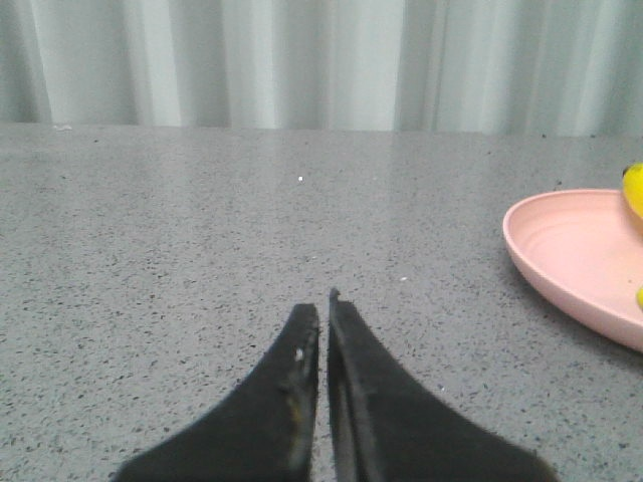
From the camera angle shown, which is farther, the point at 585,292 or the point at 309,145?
the point at 309,145

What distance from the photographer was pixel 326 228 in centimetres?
38.5

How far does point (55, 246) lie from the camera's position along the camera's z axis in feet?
1.149

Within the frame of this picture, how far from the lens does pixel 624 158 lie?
0.567m

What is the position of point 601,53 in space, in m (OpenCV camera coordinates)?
(0.353, -0.211, 0.632)

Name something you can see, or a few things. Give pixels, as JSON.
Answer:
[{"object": "banana", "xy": [633, 190]}]

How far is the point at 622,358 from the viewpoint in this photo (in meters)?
0.246

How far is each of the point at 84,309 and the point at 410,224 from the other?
0.238m

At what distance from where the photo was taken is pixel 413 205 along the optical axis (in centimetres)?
43.0

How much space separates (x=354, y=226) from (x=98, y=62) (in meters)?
0.483

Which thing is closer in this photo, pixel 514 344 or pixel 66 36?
pixel 514 344

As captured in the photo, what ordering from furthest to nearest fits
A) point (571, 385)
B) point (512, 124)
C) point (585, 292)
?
point (512, 124)
point (585, 292)
point (571, 385)

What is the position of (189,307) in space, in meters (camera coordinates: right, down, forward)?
(-0.075, 0.049, 0.282)

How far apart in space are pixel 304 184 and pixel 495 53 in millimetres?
343

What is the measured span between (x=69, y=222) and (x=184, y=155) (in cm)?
19.2

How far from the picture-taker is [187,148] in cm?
59.1

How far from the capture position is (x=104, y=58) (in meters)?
0.671

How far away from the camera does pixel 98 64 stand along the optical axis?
2.208ft
